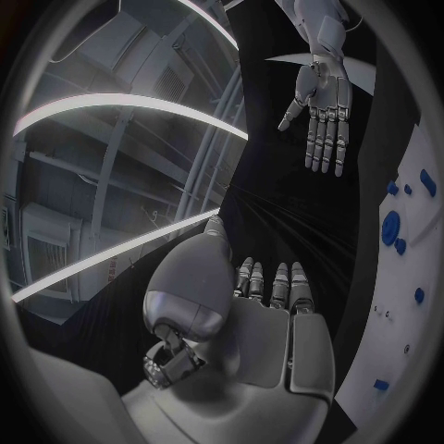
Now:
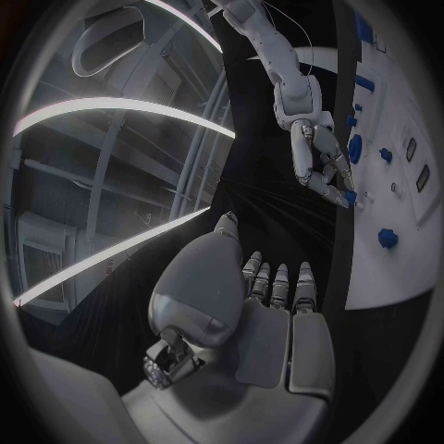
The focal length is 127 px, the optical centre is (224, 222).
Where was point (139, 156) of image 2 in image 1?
[147, 153]
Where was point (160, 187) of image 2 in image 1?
[168, 184]
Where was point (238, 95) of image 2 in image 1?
[253, 97]
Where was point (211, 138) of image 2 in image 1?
[222, 137]
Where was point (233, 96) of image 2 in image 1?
[247, 95]
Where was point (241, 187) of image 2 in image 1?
[252, 197]
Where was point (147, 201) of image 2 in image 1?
[154, 197]
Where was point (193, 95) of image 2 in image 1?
[206, 91]
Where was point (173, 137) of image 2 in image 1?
[183, 133]
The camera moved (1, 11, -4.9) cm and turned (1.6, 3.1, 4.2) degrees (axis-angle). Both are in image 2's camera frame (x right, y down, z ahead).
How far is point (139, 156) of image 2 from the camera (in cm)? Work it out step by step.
In image 1: (147, 153)
Lens distortion: too large to triangulate
Depth ≈ 161.6 cm
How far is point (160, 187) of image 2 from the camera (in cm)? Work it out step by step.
In image 1: (168, 184)
Lens distortion: too large to triangulate
Depth ≈ 219.5 cm
